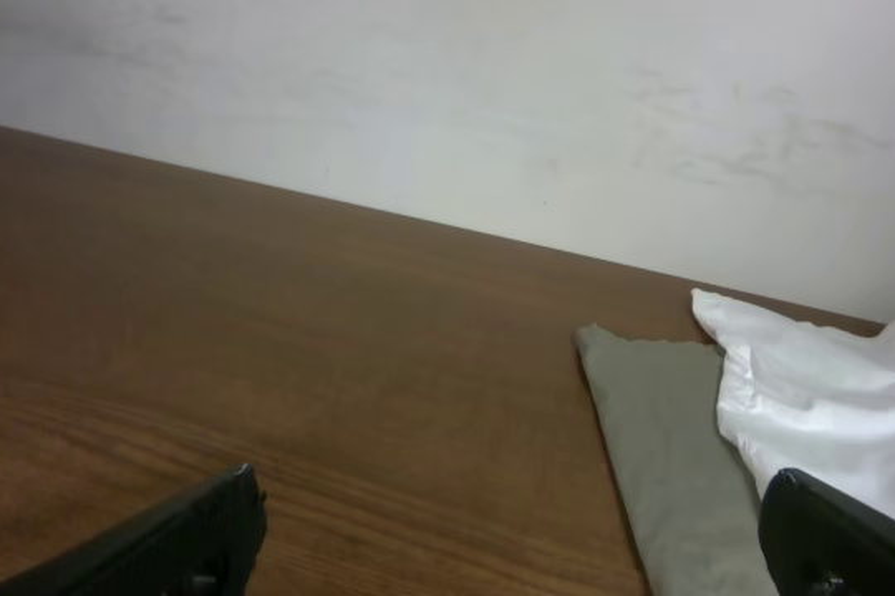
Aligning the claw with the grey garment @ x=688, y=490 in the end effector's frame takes 10.7 cm right and 17.3 cm down.
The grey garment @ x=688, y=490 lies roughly 27.0 cm from the fingertips.
